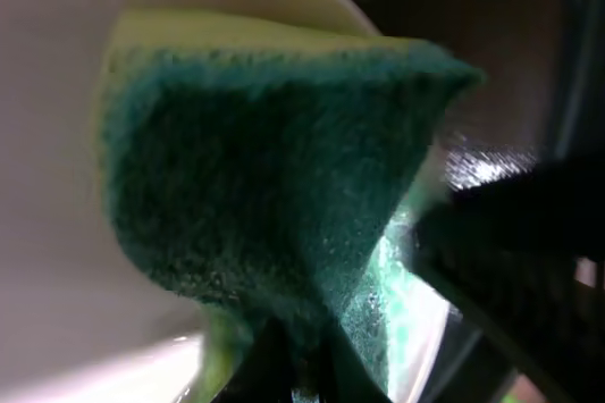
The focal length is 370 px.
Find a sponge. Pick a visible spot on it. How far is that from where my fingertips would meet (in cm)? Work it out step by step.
Where the fingertips would meet: at (298, 335), depth ≈ 9.5 cm
Sponge: at (268, 118), depth ≈ 8.4 cm
Forward = object depth - fingertip depth = 8.4 - 9.5 = -1.1 cm
Right of the fingertips ≈ -0.7 cm
Down from the fingertips ≈ -5.3 cm
Distance = sqrt(forward^2 + right^2 + down^2) = sqrt((-1.1)^2 + (-0.7)^2 + (-5.3)^2) = 5.5 cm
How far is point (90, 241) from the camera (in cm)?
7.7
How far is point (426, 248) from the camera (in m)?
0.09
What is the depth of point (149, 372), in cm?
9.4
